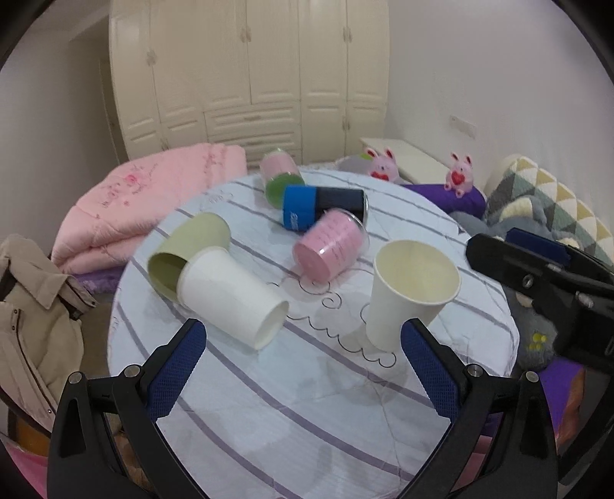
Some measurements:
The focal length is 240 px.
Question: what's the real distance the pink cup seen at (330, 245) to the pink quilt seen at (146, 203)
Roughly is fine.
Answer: I'd say 83 cm.

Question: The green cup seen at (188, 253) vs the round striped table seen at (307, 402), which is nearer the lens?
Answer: I'd say the round striped table.

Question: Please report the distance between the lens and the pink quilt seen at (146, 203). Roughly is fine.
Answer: Somewhere near 75 cm.

